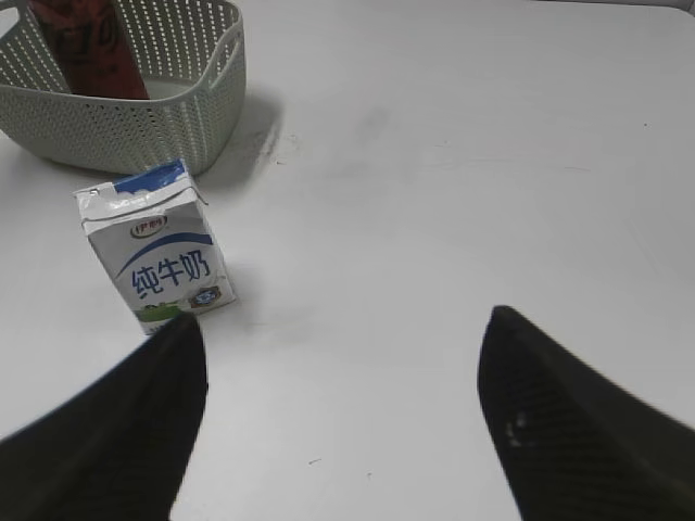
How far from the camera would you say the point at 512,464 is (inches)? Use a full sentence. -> Looking through the camera, the point at 512,464 is about 4 inches away.
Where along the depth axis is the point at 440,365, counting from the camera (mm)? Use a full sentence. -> The point at 440,365 appears at a camera distance of 351 millimeters.
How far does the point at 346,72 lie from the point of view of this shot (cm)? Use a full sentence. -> Looking through the camera, the point at 346,72 is about 57 centimeters away.
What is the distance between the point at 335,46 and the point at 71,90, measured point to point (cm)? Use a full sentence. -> In the real scene, the point at 335,46 and the point at 71,90 are separated by 28 centimeters, point to point.
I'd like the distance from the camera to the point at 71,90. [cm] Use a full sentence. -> Looking through the camera, the point at 71,90 is about 47 centimeters away.
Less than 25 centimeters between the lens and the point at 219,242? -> nope
